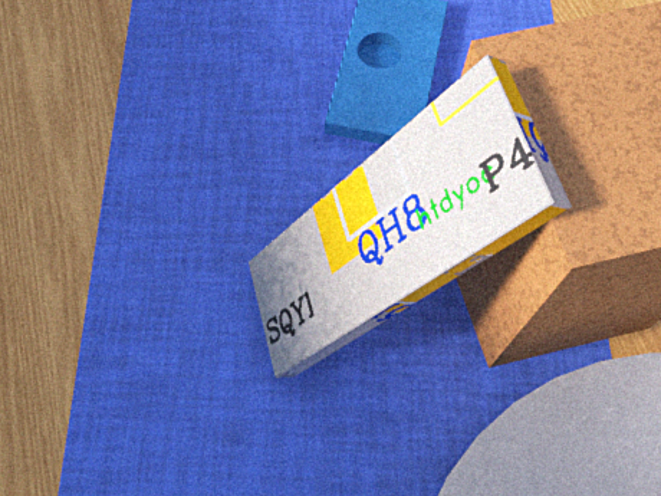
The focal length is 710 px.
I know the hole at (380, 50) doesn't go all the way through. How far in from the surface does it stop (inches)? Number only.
0.3
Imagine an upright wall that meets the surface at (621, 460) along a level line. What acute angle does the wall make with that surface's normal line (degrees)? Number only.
20
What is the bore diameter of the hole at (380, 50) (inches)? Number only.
0.9
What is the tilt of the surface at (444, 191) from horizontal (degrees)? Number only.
53
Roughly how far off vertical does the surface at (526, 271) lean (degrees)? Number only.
0
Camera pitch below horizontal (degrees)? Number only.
65
